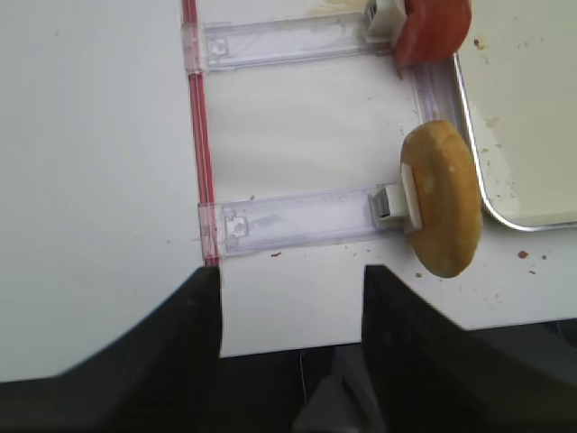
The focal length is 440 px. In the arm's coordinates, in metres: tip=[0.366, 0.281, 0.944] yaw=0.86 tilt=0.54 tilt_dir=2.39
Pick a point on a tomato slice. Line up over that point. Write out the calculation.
Tomato slice: pixel (437, 24)
Spot straight below the gripper: (282, 280)
Offset right in the picture ≈ 0.099 m
Offset up in the picture ≈ 0.162 m
Picture right, in the arm's axes = (cos(yaw), sin(yaw)) = (cos(0.86), sin(0.86)) = (0.652, 0.758)
Picture up, in the arm's axes = (-sin(yaw), cos(yaw)) = (-0.758, 0.652)
Move = offset right · picture right + offset up · picture up = 0.099 · (0.652, 0.758) + 0.162 · (-0.758, 0.652) = (-0.058, 0.181) m
Goal = tip + move = (0.366, 0.281) + (-0.058, 0.181) = (0.308, 0.462) m
Distance to move = √((-0.058)² + 0.181²) = 0.190 m
Lined up to begin with (within 0.02 m)? 0.190 ≥ 0.02, so no
